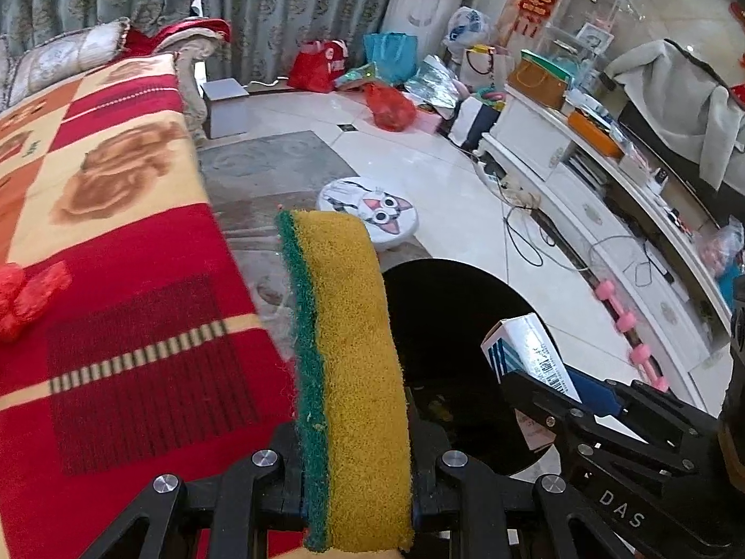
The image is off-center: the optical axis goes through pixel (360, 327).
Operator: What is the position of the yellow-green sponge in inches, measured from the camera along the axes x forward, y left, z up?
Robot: (2.9, 0.1, -0.9)
